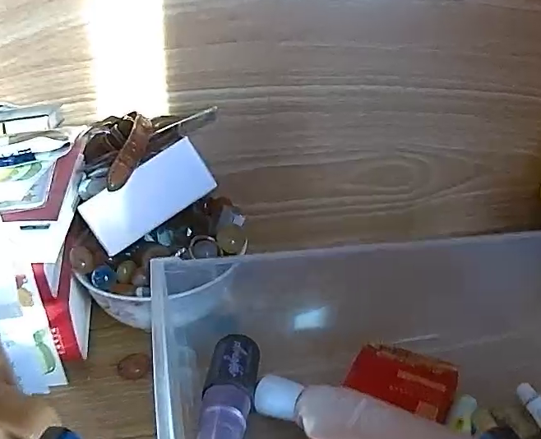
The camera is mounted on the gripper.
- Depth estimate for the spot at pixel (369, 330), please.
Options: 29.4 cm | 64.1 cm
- 29.4 cm
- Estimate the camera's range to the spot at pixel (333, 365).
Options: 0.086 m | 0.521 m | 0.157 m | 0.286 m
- 0.286 m
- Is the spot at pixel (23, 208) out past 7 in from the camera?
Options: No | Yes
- Yes
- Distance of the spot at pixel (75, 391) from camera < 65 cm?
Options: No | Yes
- Yes
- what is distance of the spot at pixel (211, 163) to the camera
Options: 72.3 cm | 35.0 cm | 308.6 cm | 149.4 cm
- 35.0 cm
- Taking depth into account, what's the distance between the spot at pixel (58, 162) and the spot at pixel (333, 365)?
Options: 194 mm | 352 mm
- 194 mm
